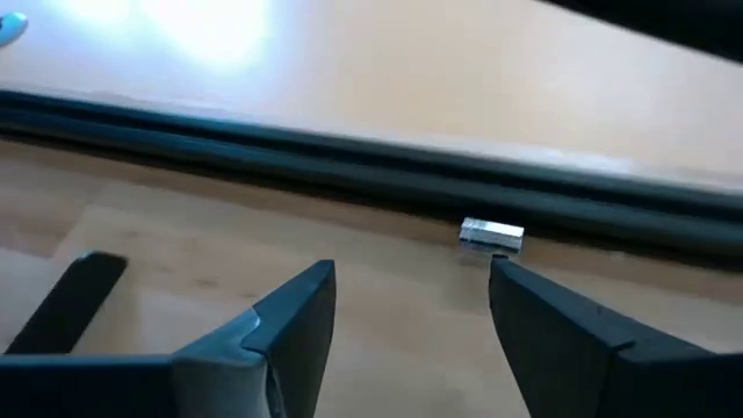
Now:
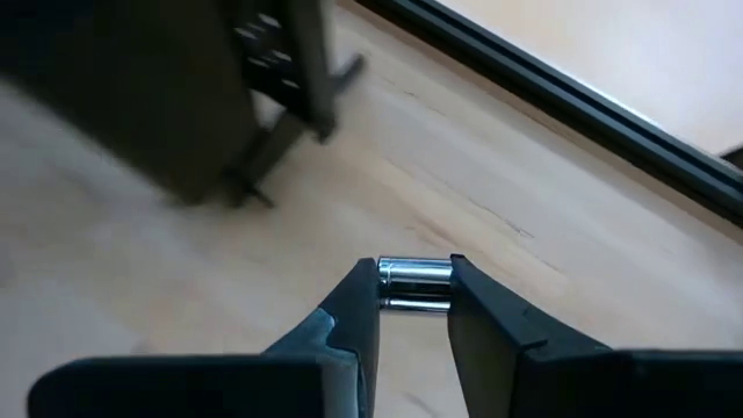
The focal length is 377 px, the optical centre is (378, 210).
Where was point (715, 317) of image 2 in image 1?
out of view
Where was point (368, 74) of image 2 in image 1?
[125, 277]
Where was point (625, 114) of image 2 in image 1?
[577, 179]
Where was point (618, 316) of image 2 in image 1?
out of view
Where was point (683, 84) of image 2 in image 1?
[645, 88]
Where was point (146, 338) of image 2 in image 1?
out of view
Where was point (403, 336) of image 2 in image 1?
out of view
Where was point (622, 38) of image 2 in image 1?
[520, 61]
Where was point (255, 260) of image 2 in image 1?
out of view
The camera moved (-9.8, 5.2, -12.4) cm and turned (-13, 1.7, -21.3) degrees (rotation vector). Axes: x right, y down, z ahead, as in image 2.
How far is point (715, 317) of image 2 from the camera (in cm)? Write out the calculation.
In image 1: out of view, so can't triangulate
Depth ≈ 23.5 cm
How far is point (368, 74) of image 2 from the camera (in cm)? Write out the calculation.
In image 1: (125, 277)
Lens distortion: small
Corrected for the turn = (125, 277) rotated by (13, -1.7, 21.3) degrees = (114, 91)
Shift in x = 114 − 368 = -254 px
Pixels from centre = 114 − 378 = -264 px
Depth = (focal length × move right − pixels from centre × move ahead) / shift = (377 × (-9.8) − (-264) × (-12.4)) / (-254) = (-3694.6 − 3273.6) / (-254) = -6968.2 / (-254) = 27.4 cm
